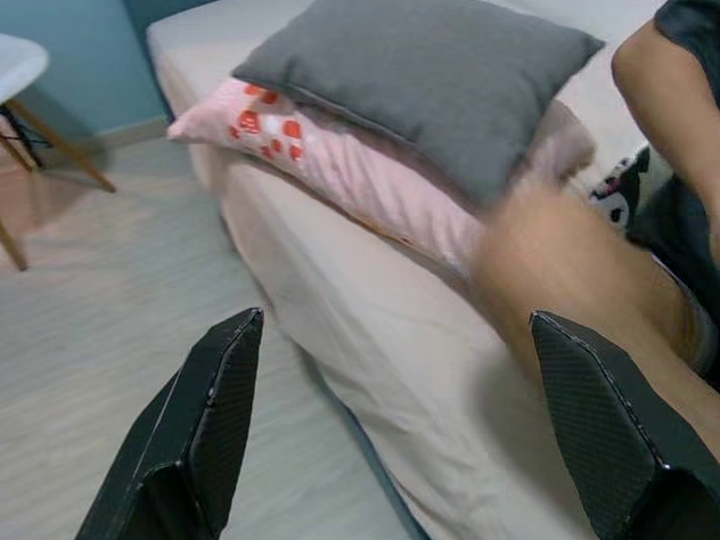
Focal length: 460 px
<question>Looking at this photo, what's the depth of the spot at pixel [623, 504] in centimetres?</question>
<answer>About 7.5 centimetres.</answer>
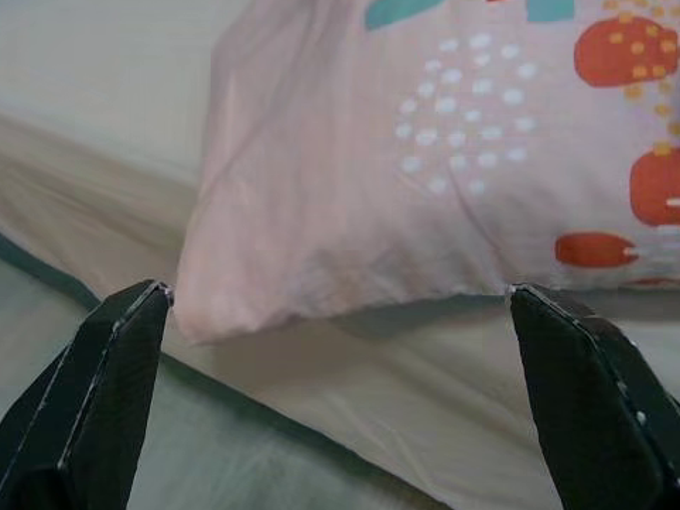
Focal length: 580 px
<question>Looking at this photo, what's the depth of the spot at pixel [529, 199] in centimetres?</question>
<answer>About 21.7 centimetres.</answer>
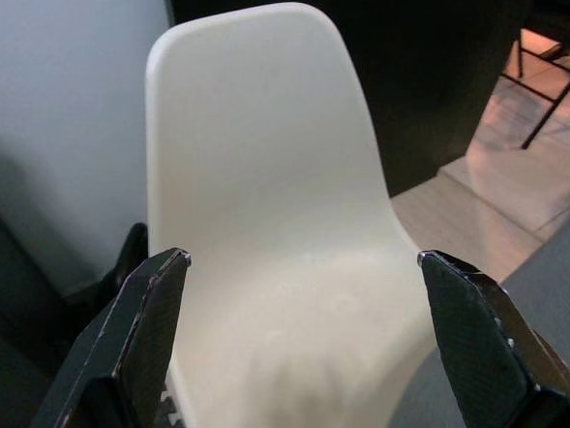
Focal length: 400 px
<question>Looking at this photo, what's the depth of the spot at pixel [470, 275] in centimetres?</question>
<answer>About 8.9 centimetres.</answer>
